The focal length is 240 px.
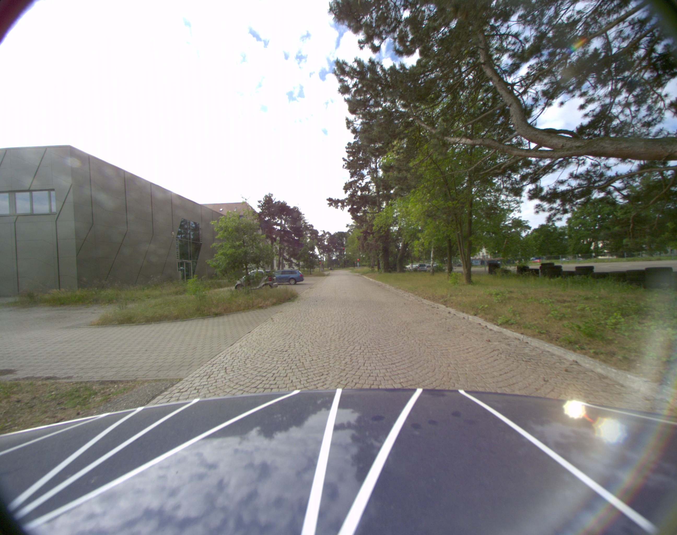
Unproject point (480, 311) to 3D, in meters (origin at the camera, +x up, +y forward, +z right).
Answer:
(-1.22, 7.03, 4.18)

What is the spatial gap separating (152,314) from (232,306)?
252 cm

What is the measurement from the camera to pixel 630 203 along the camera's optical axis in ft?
25.7

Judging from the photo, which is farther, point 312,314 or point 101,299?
point 101,299

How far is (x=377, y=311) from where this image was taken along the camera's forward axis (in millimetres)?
8495

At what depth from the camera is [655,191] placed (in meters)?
7.14

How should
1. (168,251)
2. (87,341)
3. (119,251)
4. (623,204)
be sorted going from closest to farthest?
(87,341)
(623,204)
(119,251)
(168,251)

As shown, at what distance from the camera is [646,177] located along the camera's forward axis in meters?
6.42

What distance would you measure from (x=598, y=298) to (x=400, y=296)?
740 cm

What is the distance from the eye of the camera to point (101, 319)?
8.50 m

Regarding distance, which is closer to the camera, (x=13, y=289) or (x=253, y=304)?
(x=253, y=304)

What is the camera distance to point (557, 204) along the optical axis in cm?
1061

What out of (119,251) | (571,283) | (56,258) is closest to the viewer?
(571,283)

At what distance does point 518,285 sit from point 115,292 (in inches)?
860

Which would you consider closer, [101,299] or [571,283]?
[571,283]

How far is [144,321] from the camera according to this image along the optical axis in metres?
7.33

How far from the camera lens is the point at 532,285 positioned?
11411mm

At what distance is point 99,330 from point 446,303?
11.0m

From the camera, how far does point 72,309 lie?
10894 millimetres

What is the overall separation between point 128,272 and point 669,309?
95.6 ft

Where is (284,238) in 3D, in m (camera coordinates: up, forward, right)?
(6.99, 53.21, -12.45)

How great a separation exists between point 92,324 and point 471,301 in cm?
1266

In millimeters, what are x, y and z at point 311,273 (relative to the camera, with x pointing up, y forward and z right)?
(-601, 45338, -5342)
